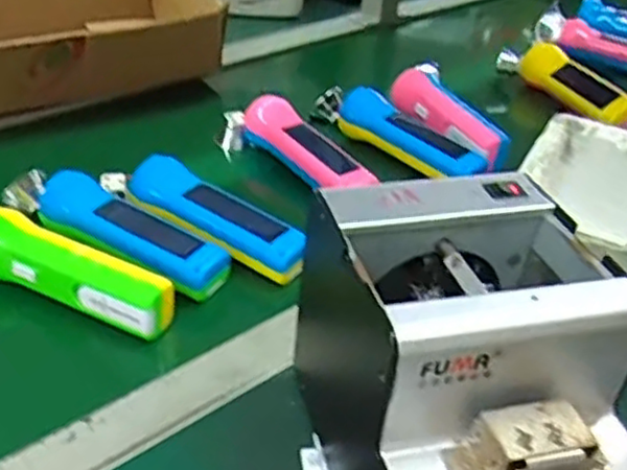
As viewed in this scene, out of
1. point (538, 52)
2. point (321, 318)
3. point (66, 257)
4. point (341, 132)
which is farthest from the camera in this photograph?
point (538, 52)

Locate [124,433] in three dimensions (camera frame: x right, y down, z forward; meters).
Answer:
(-0.112, 0.118, 0.427)

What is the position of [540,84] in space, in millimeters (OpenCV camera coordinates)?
(266, -177, 870)

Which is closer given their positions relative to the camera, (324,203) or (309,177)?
(324,203)

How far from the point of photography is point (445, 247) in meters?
0.384

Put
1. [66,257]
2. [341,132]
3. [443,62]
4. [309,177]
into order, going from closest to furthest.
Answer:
[66,257], [309,177], [341,132], [443,62]

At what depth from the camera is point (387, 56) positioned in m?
1.061

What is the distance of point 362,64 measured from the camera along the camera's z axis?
1055 millimetres

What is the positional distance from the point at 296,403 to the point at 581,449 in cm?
18.4

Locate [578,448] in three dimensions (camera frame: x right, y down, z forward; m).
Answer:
(0.112, 0.090, 0.314)

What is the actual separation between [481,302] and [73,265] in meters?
0.293

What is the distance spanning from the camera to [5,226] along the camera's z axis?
19.79 inches

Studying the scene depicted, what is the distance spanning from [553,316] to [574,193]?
33.1 cm

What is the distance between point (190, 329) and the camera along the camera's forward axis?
21.71 inches

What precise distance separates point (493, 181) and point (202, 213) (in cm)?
24.9

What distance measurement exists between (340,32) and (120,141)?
37.8 cm

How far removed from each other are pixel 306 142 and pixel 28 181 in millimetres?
254

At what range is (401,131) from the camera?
2.291ft

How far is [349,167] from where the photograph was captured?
66.5cm

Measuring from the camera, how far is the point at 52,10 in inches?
35.07

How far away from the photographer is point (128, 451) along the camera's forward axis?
1.380 ft

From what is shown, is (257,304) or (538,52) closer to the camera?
(257,304)

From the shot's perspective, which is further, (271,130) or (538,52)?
(538,52)
